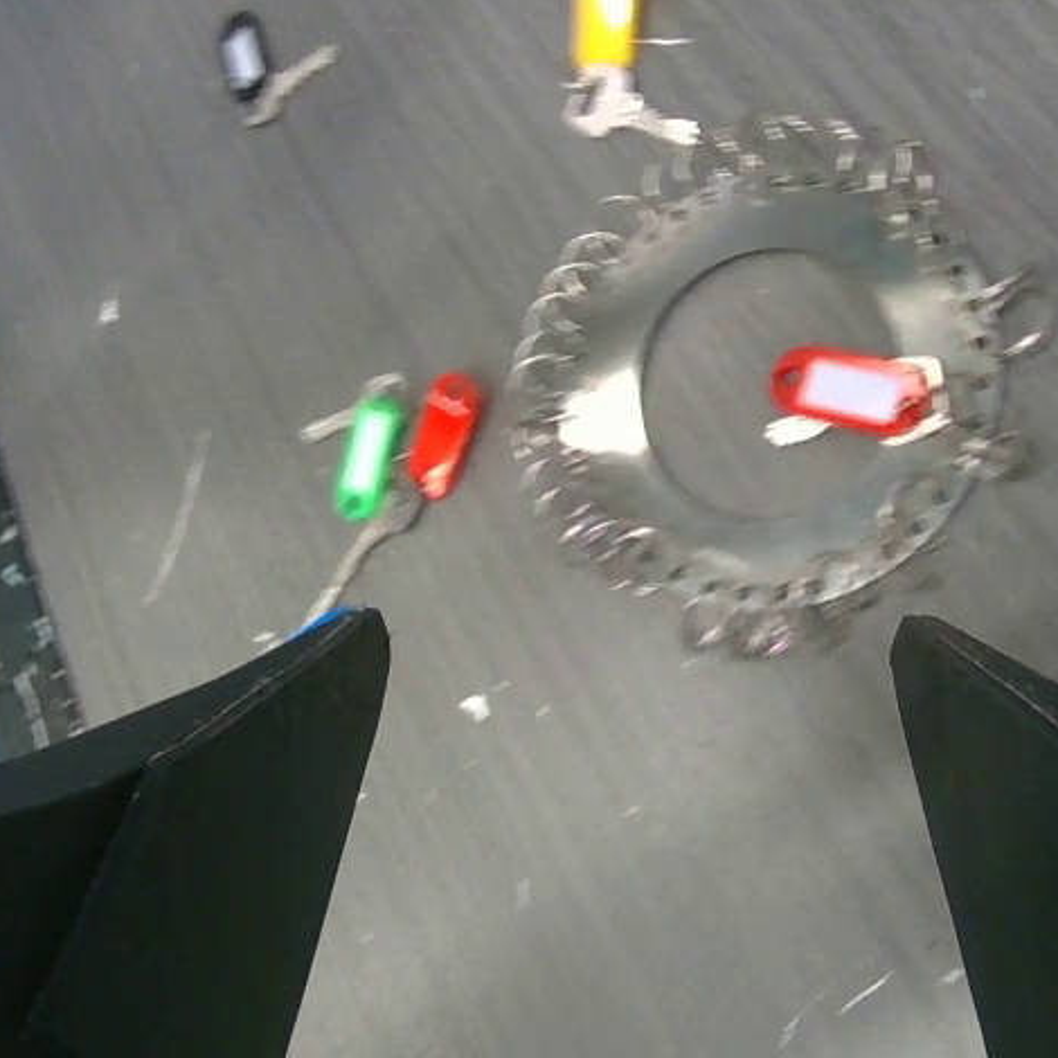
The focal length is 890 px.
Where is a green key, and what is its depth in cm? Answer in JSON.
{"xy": [379, 422], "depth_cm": 33.3}
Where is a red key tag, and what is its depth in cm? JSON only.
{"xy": [453, 404], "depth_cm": 31.5}
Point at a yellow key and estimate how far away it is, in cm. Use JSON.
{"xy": [613, 12], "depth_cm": 30.3}
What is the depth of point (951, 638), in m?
0.130
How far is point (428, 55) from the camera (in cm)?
35.0
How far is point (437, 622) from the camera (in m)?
0.321
